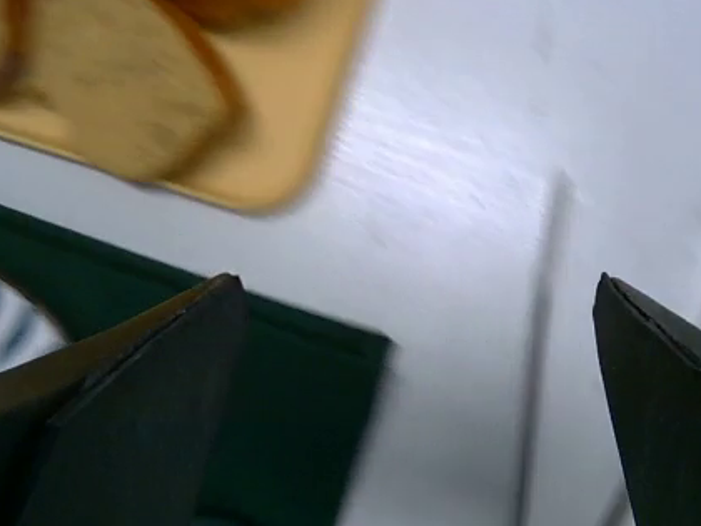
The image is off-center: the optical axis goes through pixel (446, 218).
With x right, y up, z forward as the camera axes, give the position of the bread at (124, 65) relative to the gripper's fingertips in mm. -153, 92, 172
